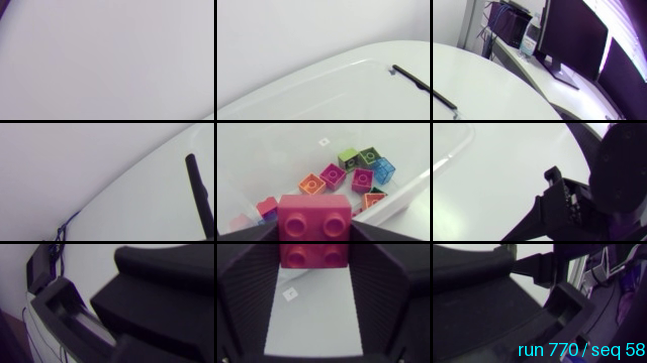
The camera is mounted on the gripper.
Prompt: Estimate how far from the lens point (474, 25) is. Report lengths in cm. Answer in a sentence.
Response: Relative to the camera, point (474, 25) sits at a depth of 59.6 centimeters.

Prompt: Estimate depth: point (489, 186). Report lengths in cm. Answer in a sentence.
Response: The distance between the lens and point (489, 186) is 34.7 centimeters.

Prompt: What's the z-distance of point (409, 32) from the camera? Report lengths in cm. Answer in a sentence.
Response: The distance between the lens and point (409, 32) is 79.0 centimeters.

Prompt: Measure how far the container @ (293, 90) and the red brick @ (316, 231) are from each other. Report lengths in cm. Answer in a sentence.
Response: Taking depth into account, the container @ (293, 90) and the red brick @ (316, 231) are 21.4 centimeters apart.

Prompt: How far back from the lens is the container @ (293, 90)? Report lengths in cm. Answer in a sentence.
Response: The distance between the camera and the container @ (293, 90) comes out to 26.9 centimeters.

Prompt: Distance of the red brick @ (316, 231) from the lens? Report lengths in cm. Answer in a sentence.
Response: The camera sees the red brick @ (316, 231) at a depth of 9.4 centimeters.

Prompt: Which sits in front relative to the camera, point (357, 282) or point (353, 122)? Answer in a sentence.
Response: Comparing point (357, 282) and point (353, 122), the smaller distance from the camera belongs to point (357, 282).

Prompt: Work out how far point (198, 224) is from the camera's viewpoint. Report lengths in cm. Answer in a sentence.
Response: From the viewpoint of this photo, point (198, 224) is 35.8 centimeters away.

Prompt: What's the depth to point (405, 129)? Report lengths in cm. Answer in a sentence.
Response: Point (405, 129) appears at a camera distance of 31.1 centimeters.

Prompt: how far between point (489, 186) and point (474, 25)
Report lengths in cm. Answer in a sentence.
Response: Between point (489, 186) and point (474, 25), the distance is 68.8 centimeters.

